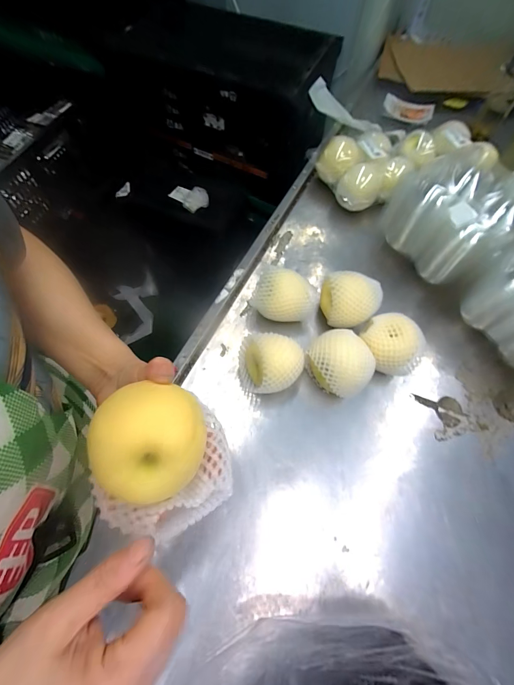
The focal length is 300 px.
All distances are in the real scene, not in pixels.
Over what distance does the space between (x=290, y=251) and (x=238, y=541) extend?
53.9cm

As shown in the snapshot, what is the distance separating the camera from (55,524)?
291 millimetres

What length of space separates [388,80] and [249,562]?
1.328 m

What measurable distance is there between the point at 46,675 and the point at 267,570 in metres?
0.325

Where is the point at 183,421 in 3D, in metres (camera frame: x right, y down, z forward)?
(-0.049, 0.054, 0.203)

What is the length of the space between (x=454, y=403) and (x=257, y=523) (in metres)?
0.380

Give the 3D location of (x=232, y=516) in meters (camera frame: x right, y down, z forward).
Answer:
(-0.036, 0.254, 0.439)

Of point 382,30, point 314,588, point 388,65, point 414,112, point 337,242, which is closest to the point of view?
point 314,588

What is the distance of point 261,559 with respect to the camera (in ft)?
1.367

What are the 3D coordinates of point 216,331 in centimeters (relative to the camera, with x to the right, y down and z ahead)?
(-7.4, -2.0, 55.6)

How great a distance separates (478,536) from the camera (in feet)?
1.431

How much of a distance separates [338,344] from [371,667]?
368 millimetres

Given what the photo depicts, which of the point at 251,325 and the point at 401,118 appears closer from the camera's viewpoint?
the point at 251,325

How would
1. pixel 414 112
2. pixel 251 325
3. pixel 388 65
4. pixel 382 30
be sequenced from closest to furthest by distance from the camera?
pixel 251 325
pixel 414 112
pixel 388 65
pixel 382 30

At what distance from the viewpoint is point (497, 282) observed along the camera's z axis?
1.663 feet

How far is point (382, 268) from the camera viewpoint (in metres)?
0.697

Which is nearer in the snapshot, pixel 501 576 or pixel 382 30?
pixel 501 576

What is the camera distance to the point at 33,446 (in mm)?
218

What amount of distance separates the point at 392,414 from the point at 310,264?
339 mm

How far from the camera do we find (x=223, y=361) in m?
0.538

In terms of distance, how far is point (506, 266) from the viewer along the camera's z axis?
481 mm

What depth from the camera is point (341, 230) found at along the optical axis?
0.687 metres
